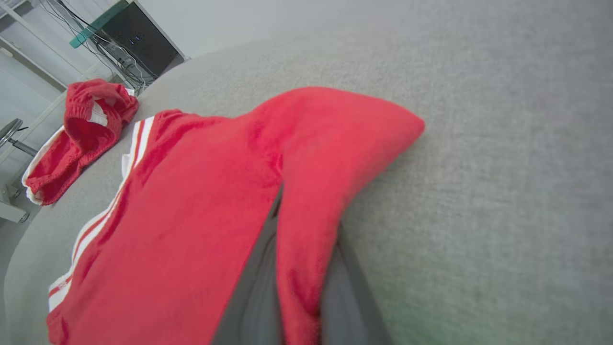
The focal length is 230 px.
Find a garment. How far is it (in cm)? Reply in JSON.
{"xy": [101, 102], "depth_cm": 30.1}
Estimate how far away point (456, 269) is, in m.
0.08
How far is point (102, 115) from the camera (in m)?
0.29
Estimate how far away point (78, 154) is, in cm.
31.9
